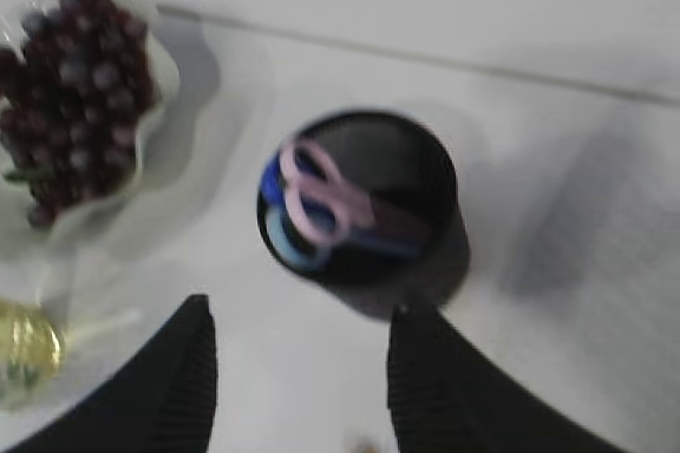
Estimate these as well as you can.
The distance from the fingertips to the pink-and-blue-handled scissors @ (x=332, y=204) is 5.0 inches.
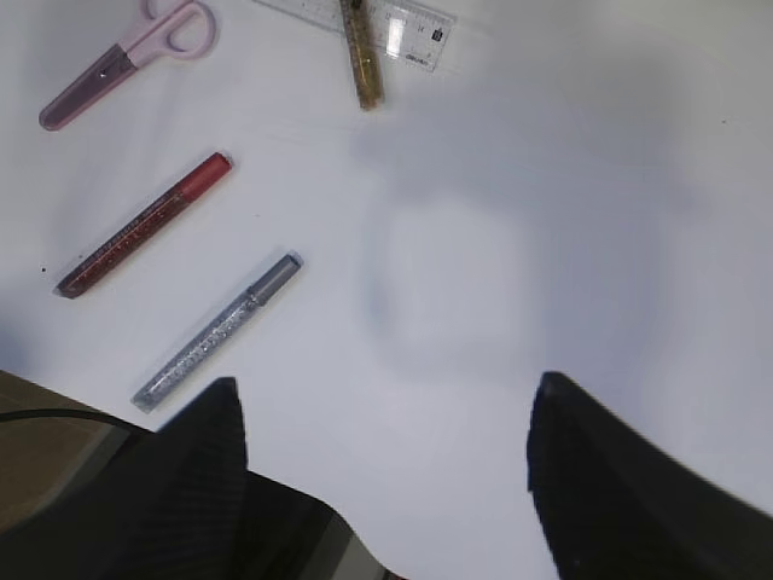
The distance from the fingertips to the red glue pen @ (x=143, y=225) is 10.9 inches.
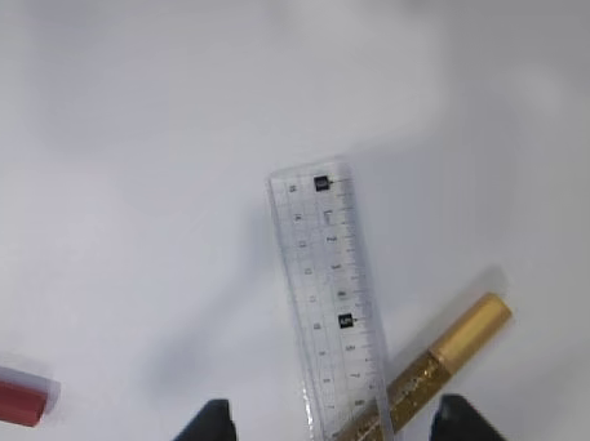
The distance from the fingertips to the gold colored glue @ (x=464, y=333) is 4.8 inches.
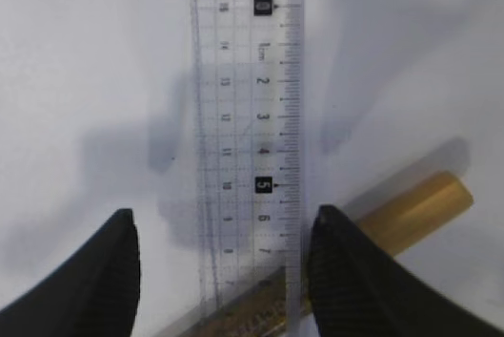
The distance from the fingertips to the gold glue stick @ (x=417, y=211) is 2.3 inches.
